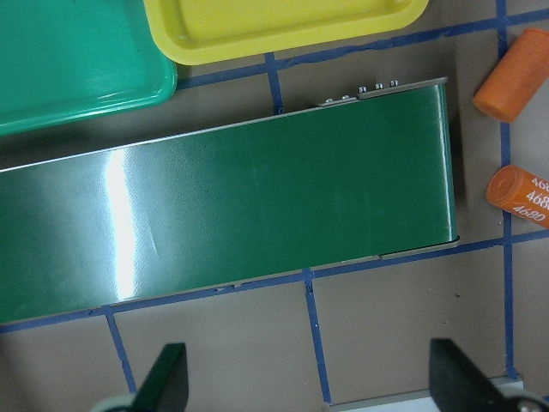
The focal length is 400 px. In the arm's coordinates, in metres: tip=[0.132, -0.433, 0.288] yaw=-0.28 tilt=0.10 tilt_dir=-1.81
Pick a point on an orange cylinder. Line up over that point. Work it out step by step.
Orange cylinder: pixel (515, 190)
Spot straight below the gripper: (287, 217)
Gap right in the picture ≈ 0.240 m
Gap up in the picture ≈ 0.013 m
Picture right, in the arm's axes = (cos(yaw), sin(yaw)) = (cos(-0.28), sin(-0.28)) = (0.961, -0.276)
Picture up, in the arm's axes = (-sin(yaw), cos(yaw)) = (0.276, 0.961)
Move = gap right · picture right + gap up · picture up = 0.240 · (0.961, -0.276) + 0.013 · (0.276, 0.961) = (0.234, -0.054) m
Goal = tip + move = (0.132, -0.433) + (0.234, -0.054) = (0.366, -0.487) m
Length of the move = √(0.234² + (-0.054)²) = 0.240 m
Lined up already (within 0.02 m)? 0.240 ≥ 0.02, so no
